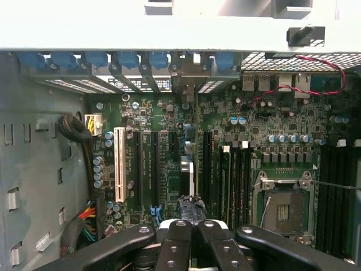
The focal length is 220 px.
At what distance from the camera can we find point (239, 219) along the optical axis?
0.888 feet

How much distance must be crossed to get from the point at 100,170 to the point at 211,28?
0.21 meters

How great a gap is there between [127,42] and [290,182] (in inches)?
9.75

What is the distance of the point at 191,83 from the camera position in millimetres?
184

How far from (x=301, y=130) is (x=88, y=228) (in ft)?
0.88

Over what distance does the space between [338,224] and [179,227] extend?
268 mm

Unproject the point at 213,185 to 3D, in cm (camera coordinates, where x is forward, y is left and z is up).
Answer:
(26.8, -4.1, -5.6)

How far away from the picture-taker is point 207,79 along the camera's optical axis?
0.16m

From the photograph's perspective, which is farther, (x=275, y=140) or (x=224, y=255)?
(x=275, y=140)

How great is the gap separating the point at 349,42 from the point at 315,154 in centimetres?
18.9

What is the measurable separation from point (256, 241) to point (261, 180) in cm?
18.8

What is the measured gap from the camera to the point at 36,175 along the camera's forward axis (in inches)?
6.69

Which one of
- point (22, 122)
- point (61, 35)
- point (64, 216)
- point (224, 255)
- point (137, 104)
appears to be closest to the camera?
point (224, 255)

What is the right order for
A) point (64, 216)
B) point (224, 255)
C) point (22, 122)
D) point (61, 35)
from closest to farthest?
point (224, 255) < point (61, 35) < point (22, 122) < point (64, 216)

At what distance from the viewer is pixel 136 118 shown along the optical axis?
0.26 meters

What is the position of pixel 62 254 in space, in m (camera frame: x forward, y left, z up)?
(0.200, 0.107, -0.106)

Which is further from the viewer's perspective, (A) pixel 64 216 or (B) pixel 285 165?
(B) pixel 285 165

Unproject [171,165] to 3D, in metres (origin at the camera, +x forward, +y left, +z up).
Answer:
(0.267, 0.010, -0.033)

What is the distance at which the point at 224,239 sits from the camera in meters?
0.09

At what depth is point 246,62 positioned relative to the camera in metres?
0.19

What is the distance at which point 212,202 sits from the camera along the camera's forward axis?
10.62 inches

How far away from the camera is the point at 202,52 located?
5.83 inches

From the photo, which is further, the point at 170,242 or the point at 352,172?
the point at 352,172
